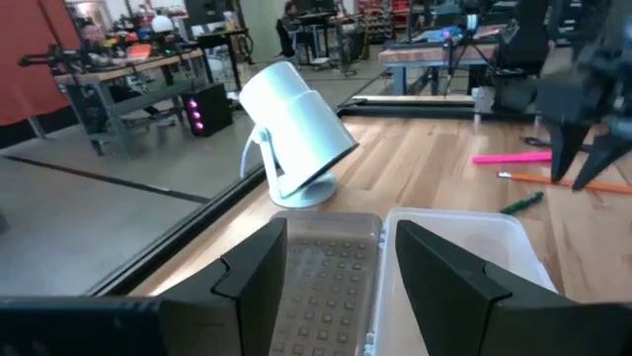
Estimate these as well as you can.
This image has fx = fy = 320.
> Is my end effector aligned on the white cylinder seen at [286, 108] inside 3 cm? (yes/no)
no
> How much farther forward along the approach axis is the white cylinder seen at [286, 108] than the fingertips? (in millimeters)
Around 314 mm forward.
